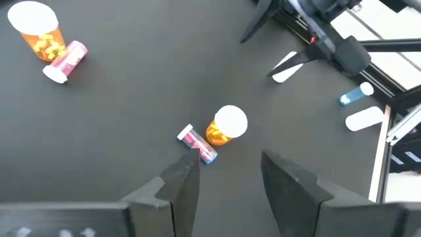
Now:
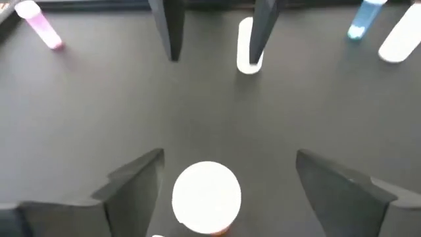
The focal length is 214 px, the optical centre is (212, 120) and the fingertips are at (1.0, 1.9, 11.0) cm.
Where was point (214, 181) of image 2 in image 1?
[236, 119]
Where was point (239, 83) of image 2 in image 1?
[266, 83]
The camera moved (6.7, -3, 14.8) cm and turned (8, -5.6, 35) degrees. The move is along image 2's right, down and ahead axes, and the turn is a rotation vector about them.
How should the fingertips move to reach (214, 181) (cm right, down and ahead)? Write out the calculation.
Same point in image 1: (236, 119)
Lens distortion: small
Corrected for the turn = (236, 119) rotated by (-8, 5.6, -35) degrees = (260, 127)
Parallax in y = 127 - 181 = -54 px
Pixels from centre = 127 - 120 = 7 px
Depth = (focal length * move down - pixels from centre * move ahead) / parallax = (214 * (-3) - 7 * 14.8) / (-54) = (-642 - 103.6) / (-54) = -745.6 / (-54) = 13.8 cm
Right of the camera = (x - centre x) * depth / focal length = (214 - 212) * 13.8 / 214 = 0.1 cm
Down from the camera = (y - centre y) * depth / focal length = (181 - 120) * 13.8 / 214 = 3.9 cm
Offset = (right, down, depth) - fingertips = (0.1, 3.9, 13.8) - (1.0, 1.9, 11.0) = (-0.9, 2.0, 2.8) cm
Between the fingers? no
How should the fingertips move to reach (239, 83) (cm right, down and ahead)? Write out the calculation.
Same point in image 1: (266, 83)
Lens distortion: small
Corrected for the turn = (266, 83) rotated by (-8, 5.6, -35) degrees = (263, 81)
Parallax in x = 263 - 239 = 24 px
Pixels from centre = 263 - 212 = 51 px
Depth = (focal length * move right - pixels from centre * move ahead) / parallax = (214 * 6.7 - 51 * 14.8) / 24 = (1433.8 - 754.8) / 24 = 679 / 24 = 28.3 cm
Right of the camera = (x - centre x) * depth / focal length = (239 - 212) * 28.3 / 214 = 3.6 cm
Down from the camera = (y - centre y) * depth / focal length = (83 - 120) * 28.3 / 214 = -4.9 cm
Offset = (right, down, depth) - fingertips = (3.6, -4.9, 28.3) - (1.0, 1.9, 11.0) = (2.6, -6.8, 17.3) cm
Between the fingers? no
